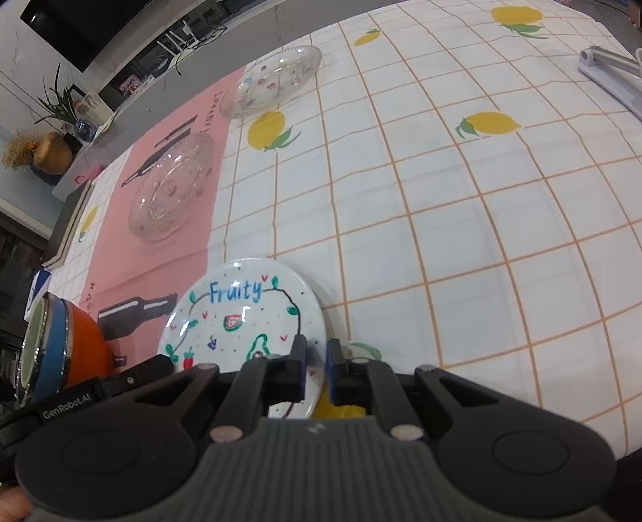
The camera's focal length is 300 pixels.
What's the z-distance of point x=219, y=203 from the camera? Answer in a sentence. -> It's about 28.5cm away.
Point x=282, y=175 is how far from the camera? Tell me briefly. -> 26.2cm from the camera.
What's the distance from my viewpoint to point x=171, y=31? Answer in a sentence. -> Its depth is about 117.5cm.
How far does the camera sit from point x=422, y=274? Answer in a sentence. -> It's about 17.3cm away.
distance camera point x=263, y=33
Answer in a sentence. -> That's 113.8cm.
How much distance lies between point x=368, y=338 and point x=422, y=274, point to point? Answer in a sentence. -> I'd say 4.9cm.
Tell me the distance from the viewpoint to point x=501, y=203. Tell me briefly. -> About 16.7cm from the camera.
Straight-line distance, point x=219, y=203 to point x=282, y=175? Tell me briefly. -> Somewhere around 7.1cm.
